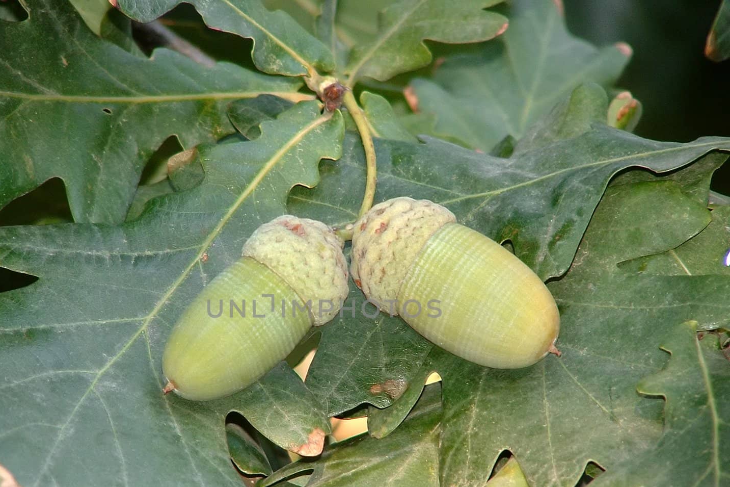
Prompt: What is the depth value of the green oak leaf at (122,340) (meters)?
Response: 0.176m from the camera.

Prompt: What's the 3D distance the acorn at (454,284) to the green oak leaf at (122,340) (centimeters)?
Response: About 4.6cm apart.

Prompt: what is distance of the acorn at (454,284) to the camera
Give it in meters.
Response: Its depth is about 0.167m.

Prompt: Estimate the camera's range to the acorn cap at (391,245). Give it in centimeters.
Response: About 17.2cm from the camera.

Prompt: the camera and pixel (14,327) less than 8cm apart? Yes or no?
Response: no

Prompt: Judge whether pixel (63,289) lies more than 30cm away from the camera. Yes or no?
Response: no

